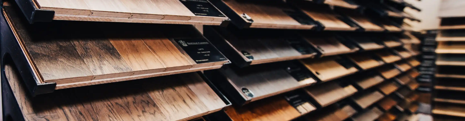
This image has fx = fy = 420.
What is the range offset of the flooring display board at pixel column 259, row 81 behind the wood plank sample at pixel column 105, row 50? Reply in plain English.
Close to 0.59 metres.
Which is at less depth: the black label card at pixel column 200, row 50 or the surface at column 44, row 74? Reply in plain English.
The surface at column 44, row 74 is nearer the lens.
Out of the surface at column 227, row 83 and the surface at column 27, row 50, which is closer in? Reply in plain English.
The closer one is the surface at column 27, row 50.
What's the z-distance of the surface at column 294, row 67 from the camera? Reply in plain English.
Depth: 2.08 metres.
Please determine how far apart the surface at column 27, row 50 and the black label card at pixel column 200, row 50 are. Reply in plain English.
That's roughly 0.56 metres.
If you measured straight from the wood plank sample at pixel column 105, row 50 to the flooring display board at pixel column 259, row 81 with a ruler, what would you get? Reply in plain English.
Close to 0.76 metres.
